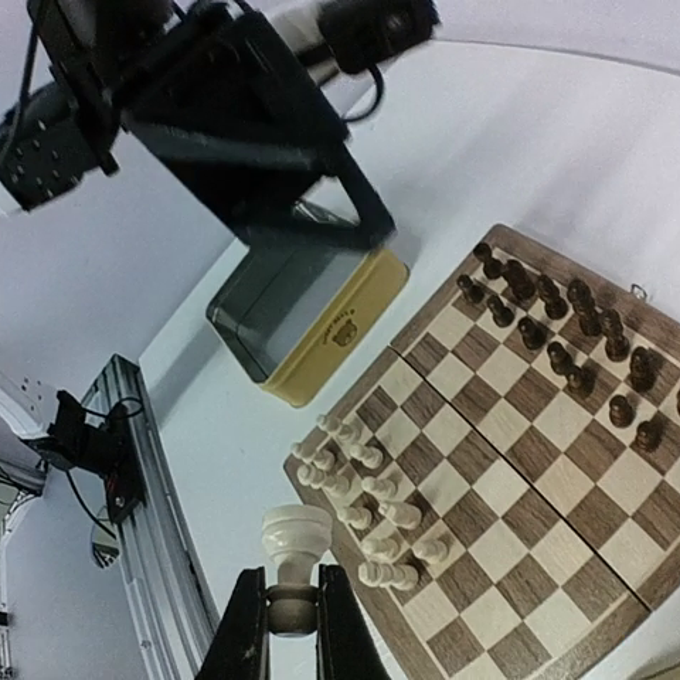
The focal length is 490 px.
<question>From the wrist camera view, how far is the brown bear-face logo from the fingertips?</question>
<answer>14.6 inches</answer>
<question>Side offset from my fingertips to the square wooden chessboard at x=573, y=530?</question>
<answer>Right: 6.5 inches</answer>
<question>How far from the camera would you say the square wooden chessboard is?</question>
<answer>9.5 inches</answer>
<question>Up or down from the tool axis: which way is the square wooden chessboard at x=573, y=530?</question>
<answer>Down</answer>
